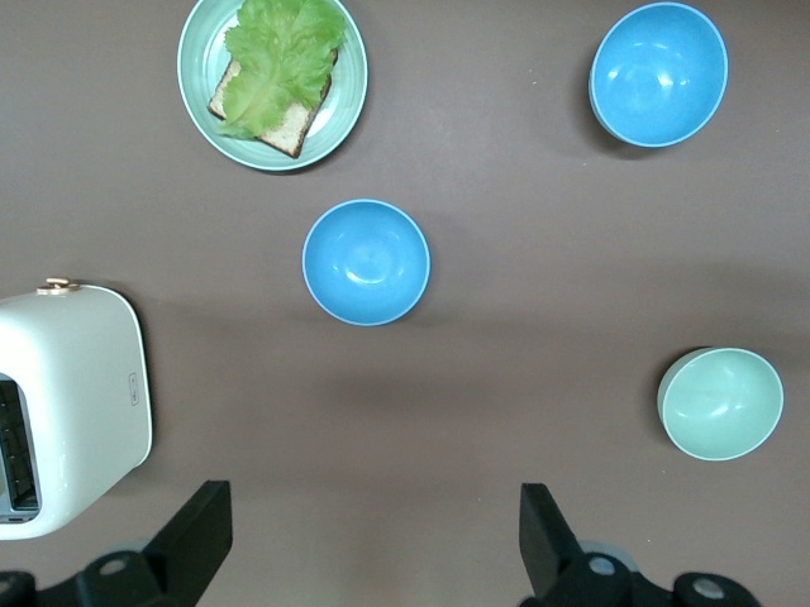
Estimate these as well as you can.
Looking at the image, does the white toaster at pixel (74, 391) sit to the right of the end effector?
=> no
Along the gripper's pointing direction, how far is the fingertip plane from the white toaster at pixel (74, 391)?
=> Roughly 29.6 centimeters ahead of the tips.
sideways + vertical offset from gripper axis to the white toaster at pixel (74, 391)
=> The gripper should go 31.0 centimeters left and 4.3 centimeters down.
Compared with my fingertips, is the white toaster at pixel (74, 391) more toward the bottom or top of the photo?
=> The white toaster at pixel (74, 391) is closer to the top edge than the fingertips.
